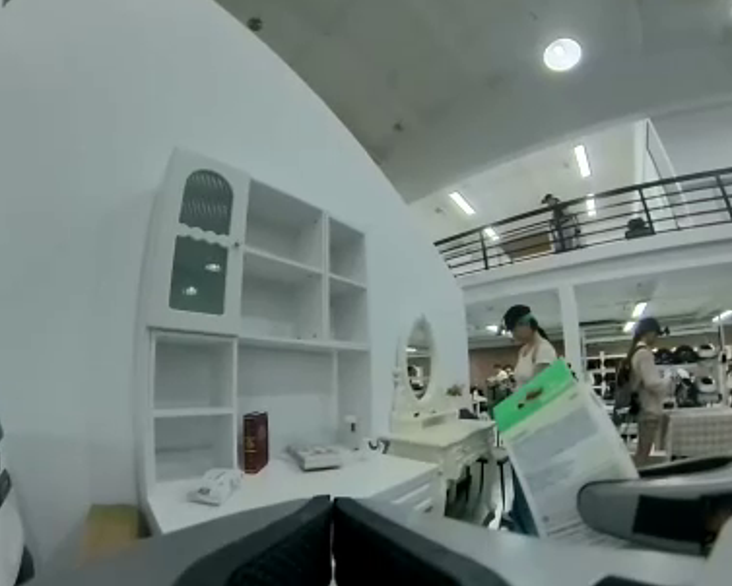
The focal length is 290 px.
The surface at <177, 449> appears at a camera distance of 861 millimetres.
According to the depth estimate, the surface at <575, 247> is 4427 millimetres from the camera.
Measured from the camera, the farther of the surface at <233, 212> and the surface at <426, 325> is the surface at <426, 325>.
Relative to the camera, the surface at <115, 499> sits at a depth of 638 millimetres.
